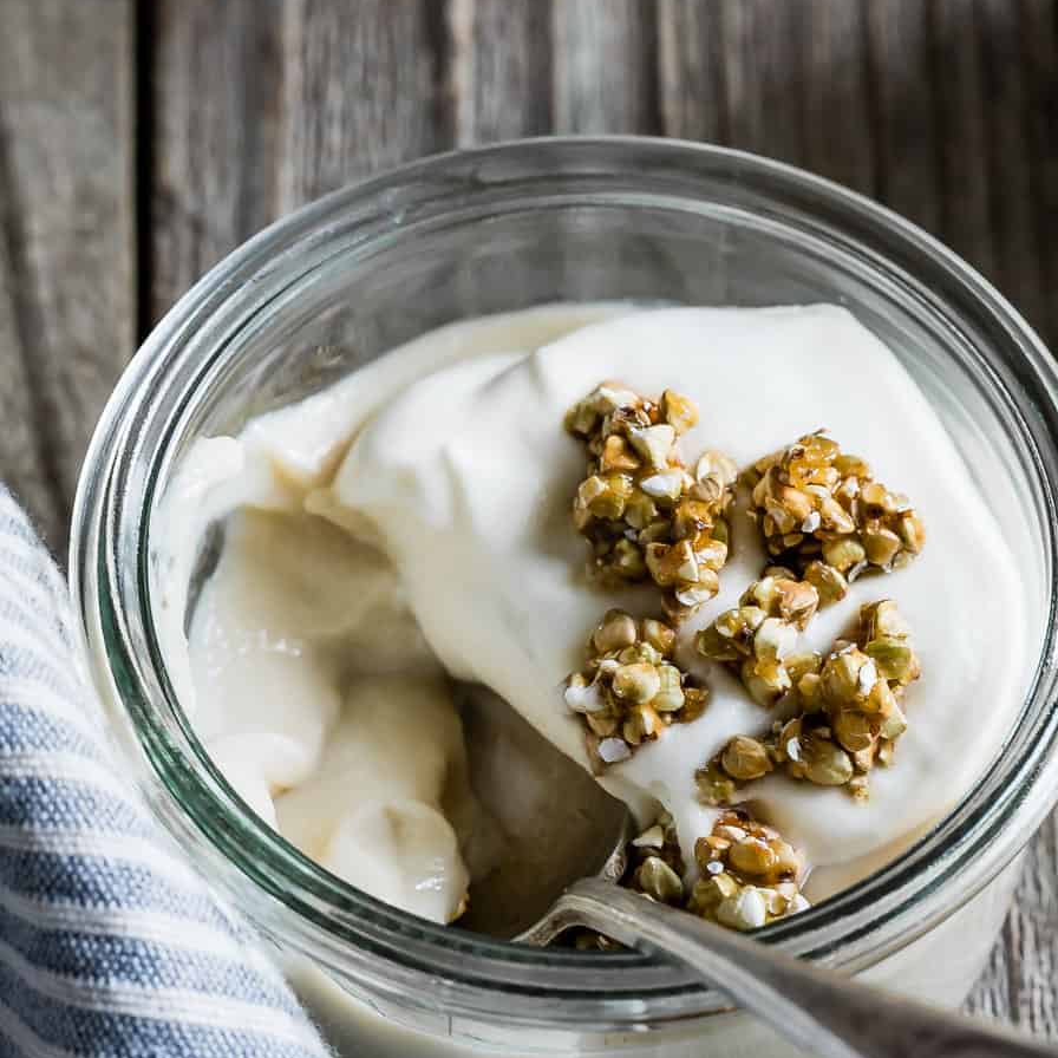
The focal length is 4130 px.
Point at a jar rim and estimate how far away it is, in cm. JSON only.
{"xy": [501, 189], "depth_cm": 46.8}
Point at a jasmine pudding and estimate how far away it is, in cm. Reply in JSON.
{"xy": [600, 615], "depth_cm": 43.4}
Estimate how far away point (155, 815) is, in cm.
42.4
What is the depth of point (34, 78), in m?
0.524
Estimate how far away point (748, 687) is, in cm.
42.8
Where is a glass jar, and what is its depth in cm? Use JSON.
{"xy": [592, 1011], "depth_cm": 41.1}
